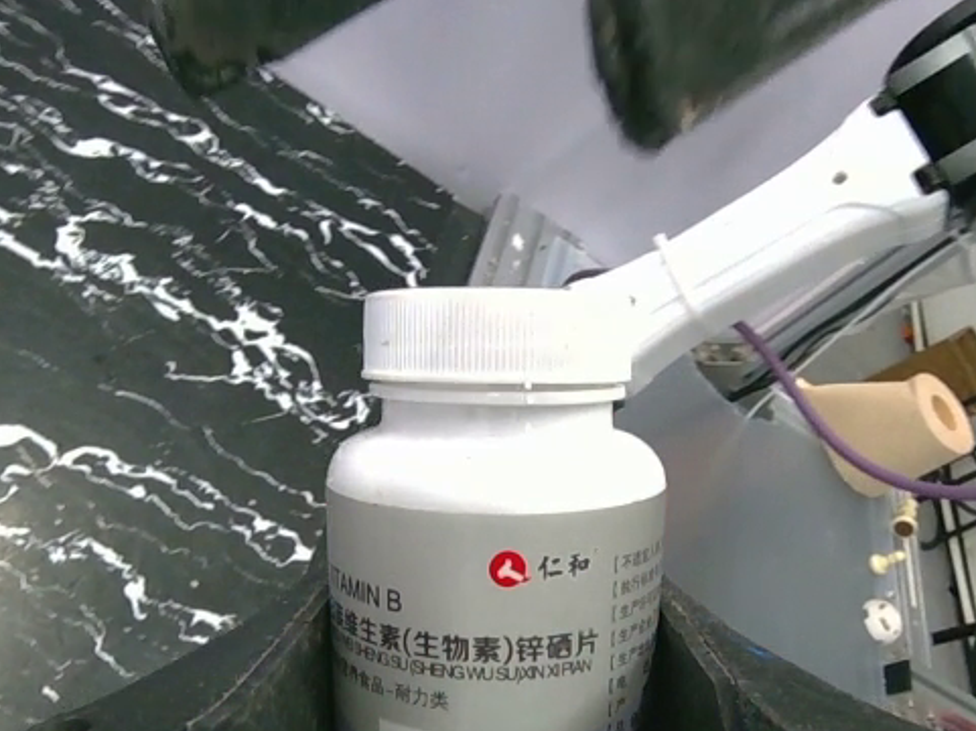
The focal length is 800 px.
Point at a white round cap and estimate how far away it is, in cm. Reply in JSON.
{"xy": [467, 338], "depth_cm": 9.9}
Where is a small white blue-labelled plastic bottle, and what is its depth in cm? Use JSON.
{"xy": [494, 516], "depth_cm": 9.7}
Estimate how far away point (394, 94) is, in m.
0.666
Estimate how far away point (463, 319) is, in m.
0.099
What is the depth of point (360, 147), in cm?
65.8
